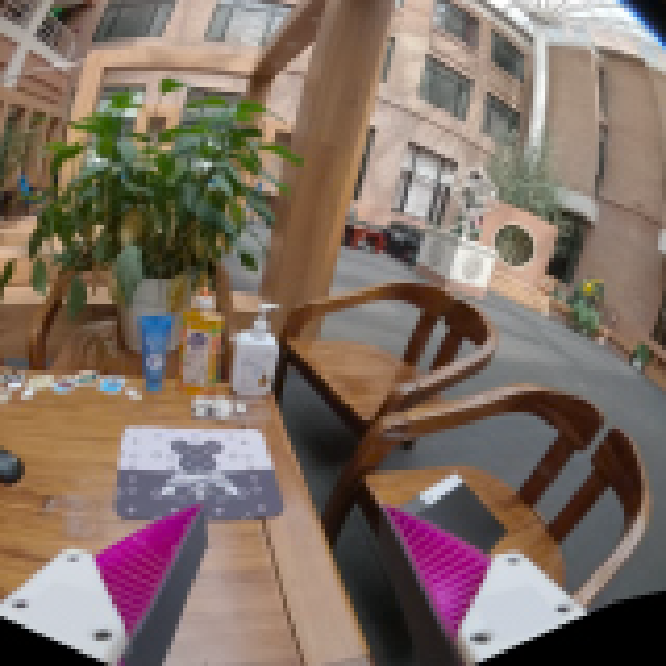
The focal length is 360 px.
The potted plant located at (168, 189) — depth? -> Around 38.6 in.
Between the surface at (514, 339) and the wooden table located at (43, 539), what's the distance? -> Best guess: 184.9 in.
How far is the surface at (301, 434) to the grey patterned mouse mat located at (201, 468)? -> Around 45.9 in.
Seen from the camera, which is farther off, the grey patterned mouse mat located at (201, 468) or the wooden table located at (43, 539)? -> That's the grey patterned mouse mat.
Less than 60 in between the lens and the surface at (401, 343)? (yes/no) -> No
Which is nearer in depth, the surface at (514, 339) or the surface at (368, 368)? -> The closer one is the surface at (368, 368).
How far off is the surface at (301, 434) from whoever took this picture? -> Around 65.3 in.
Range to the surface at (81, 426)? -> It's about 20.2 in away.
